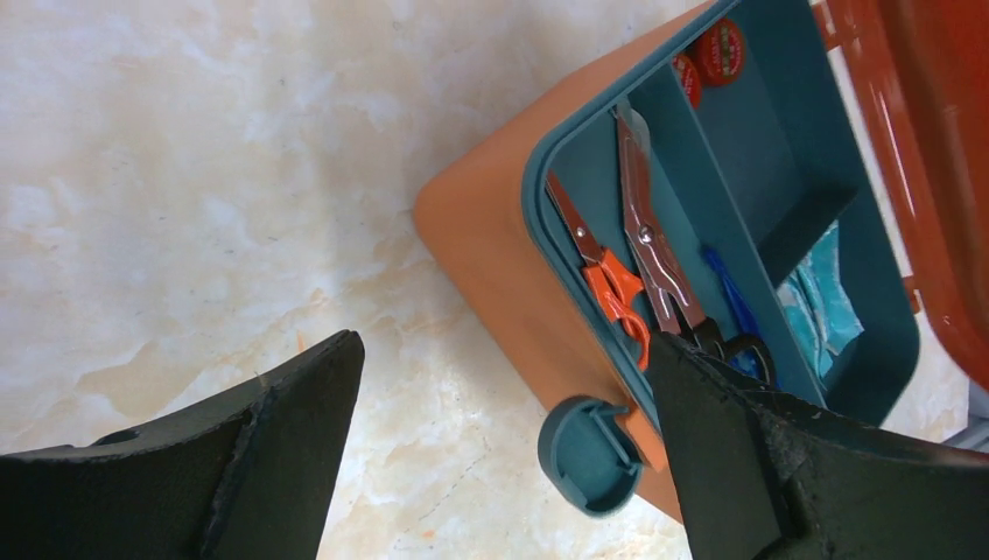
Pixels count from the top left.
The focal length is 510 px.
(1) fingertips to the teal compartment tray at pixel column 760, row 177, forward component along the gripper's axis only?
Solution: It's 10.2 centimetres.
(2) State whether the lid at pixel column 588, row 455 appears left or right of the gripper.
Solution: Confirmed: right.
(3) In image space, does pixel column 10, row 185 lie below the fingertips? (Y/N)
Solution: N.
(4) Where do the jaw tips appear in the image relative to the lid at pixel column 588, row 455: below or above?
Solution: In the image, the jaw tips are above the lid at pixel column 588, row 455.
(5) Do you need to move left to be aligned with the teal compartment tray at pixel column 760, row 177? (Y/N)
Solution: N
